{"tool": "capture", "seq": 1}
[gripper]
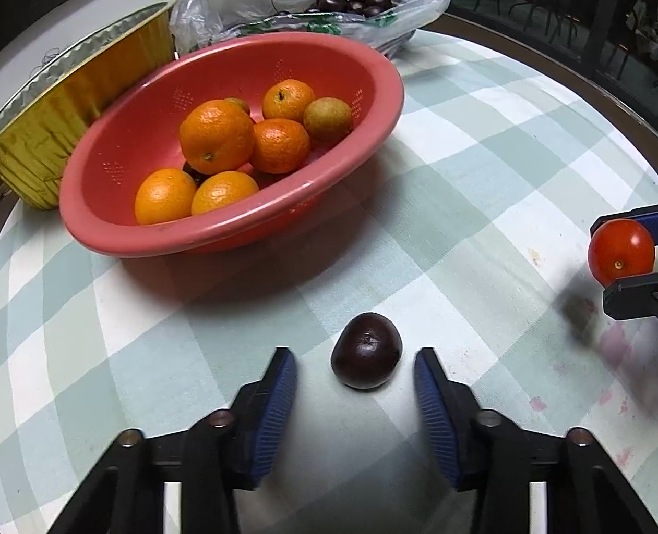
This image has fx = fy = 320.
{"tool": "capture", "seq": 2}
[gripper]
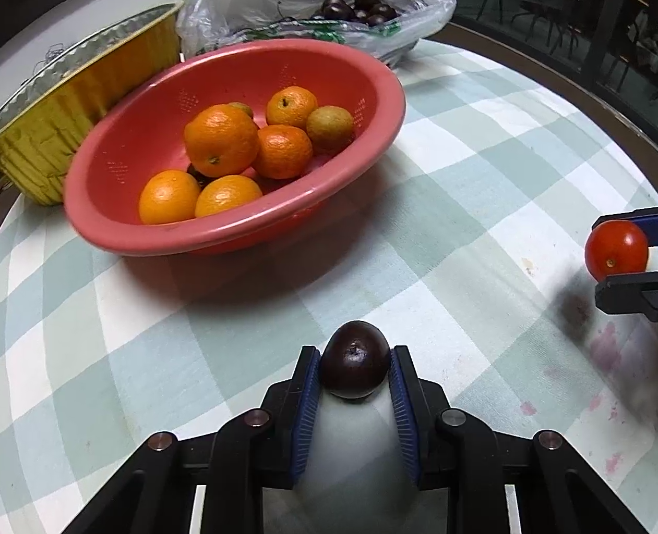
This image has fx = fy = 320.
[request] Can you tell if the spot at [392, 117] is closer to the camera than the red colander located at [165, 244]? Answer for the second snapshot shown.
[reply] Nope.
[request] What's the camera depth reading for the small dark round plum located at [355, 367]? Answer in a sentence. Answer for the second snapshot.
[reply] The camera is 10.6 cm from the small dark round plum located at [355, 367].
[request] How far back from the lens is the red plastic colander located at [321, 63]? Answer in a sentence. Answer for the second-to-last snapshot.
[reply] I'd say 18.6 cm.
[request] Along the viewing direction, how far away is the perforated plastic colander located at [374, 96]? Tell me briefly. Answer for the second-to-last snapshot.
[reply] Estimated at 13.6 cm.
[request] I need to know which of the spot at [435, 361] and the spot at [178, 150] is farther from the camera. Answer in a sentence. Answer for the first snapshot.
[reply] I think the spot at [178, 150].
